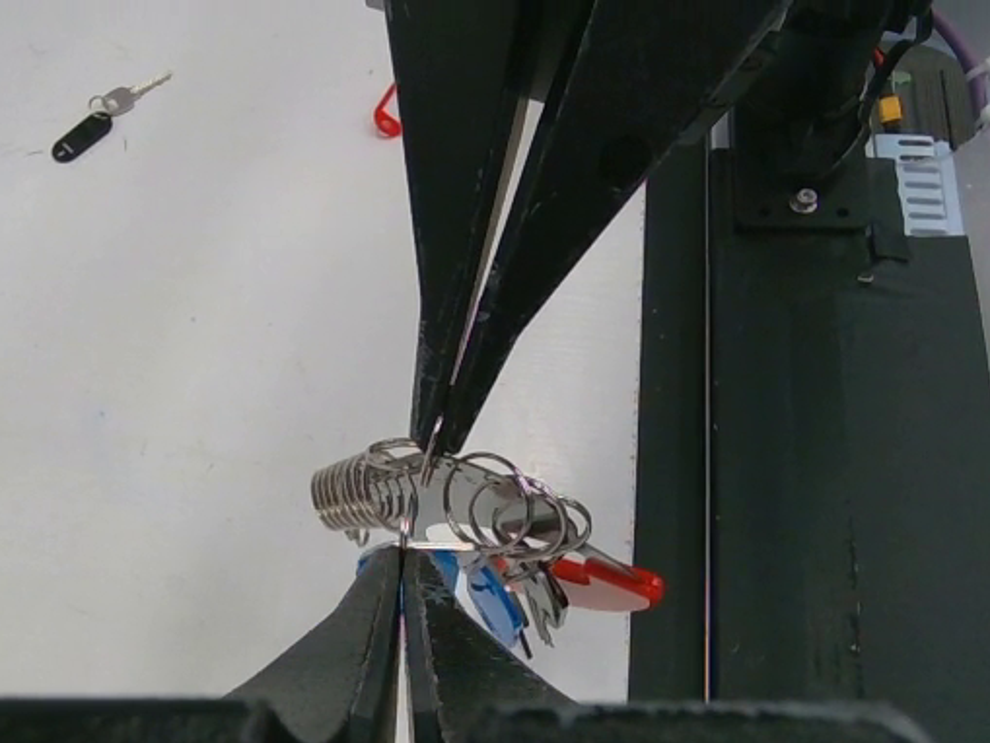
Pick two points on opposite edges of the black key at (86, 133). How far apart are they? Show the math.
Actual size ≈ 4.7 cm
Edges: (55, 157), (109, 116)
Size in pixels = √((109 - 55)² + (157 - 116)²) = 68 px
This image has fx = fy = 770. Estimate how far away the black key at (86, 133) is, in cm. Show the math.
Depth = focal length · actual size / size in pixels = 770 · 4.7 / 68 = 53.2 cm
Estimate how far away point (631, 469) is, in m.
0.39
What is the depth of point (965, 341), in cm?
37.9
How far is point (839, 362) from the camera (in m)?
0.39
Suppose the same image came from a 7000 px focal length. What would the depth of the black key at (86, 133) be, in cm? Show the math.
Depth = focal length · actual size / size in pixels = 7000 · 4.7 / 68 = 483.8 cm
